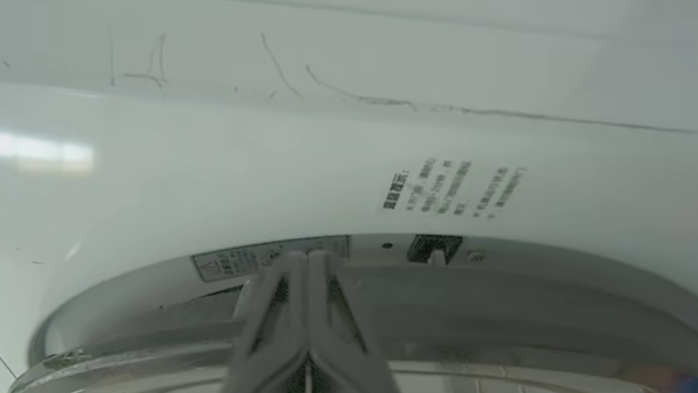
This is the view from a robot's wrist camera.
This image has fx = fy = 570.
Compared with the spot at pixel (645, 142), is the spot at pixel (107, 268) closer to the camera? Answer yes or no.
Answer:
No.
Need depth of the spot at pixel (287, 9) from the camera. Measure in mm. Just the number.
Answer:
194
Checking: how far is the spot at pixel (349, 75) from my camera right now, in mm? Just the number.
Answer:
181
Guess how far the spot at pixel (328, 187) is from the lens. Measure in mm. Just the number.
Answer:
203
